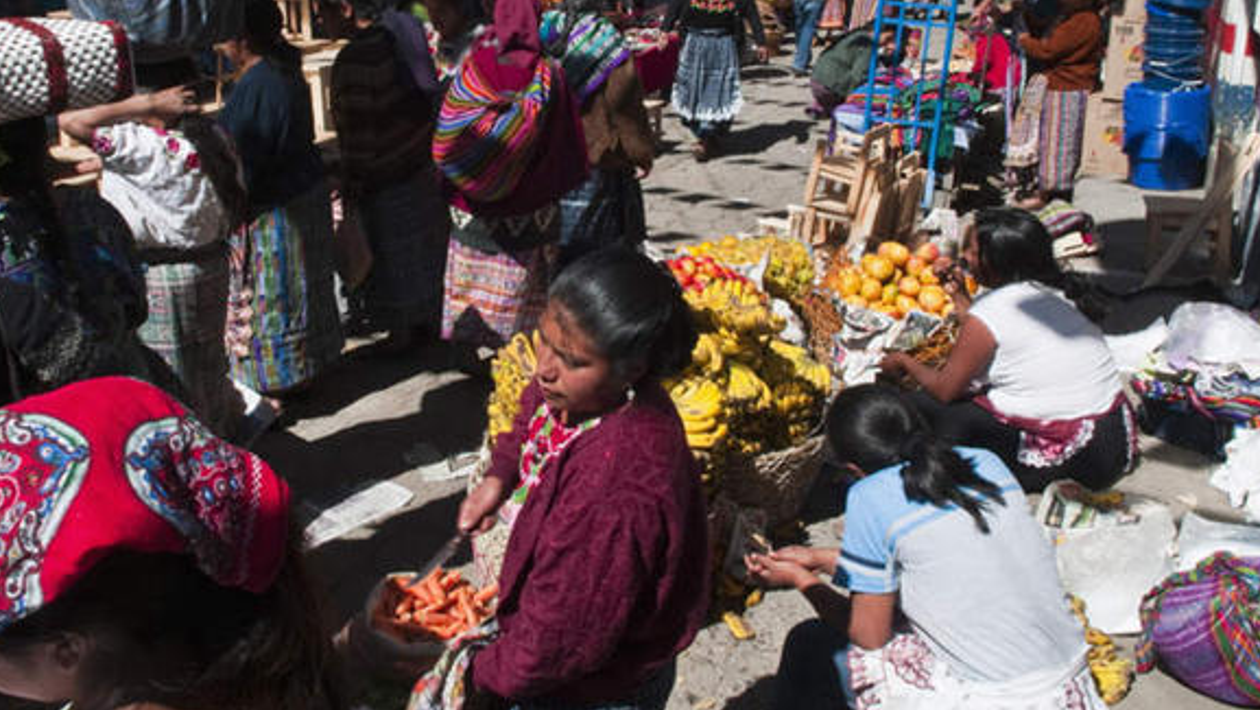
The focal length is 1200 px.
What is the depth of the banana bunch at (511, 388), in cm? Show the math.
Edge pixels: (526, 333), (489, 445)
True size: about 43.0 cm
Apparent size = sqrt((526 - 489)^2 + (445 - 333)^2) = 118 px
Distance = focal length * true size / apparent size = 1200 * 43.0 / 118 = 437.3 cm
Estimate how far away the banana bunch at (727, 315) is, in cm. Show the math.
Edge pixels: (692, 309), (775, 315)
True size: about 32.8 cm
Apparent size = sqrt((775 - 692)^2 + (315 - 309)^2) = 83 px
Distance = focal length * true size / apparent size = 1200 * 32.8 / 83 = 474.2 cm
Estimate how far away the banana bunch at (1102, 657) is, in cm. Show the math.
Edge pixels: (1073, 596), (1117, 703)
True size: about 37.5 cm
Apparent size = sqrt((1117 - 1073)^2 + (703 - 596)^2) = 116 px
Distance = focal length * true size / apparent size = 1200 * 37.5 / 116 = 387.9 cm
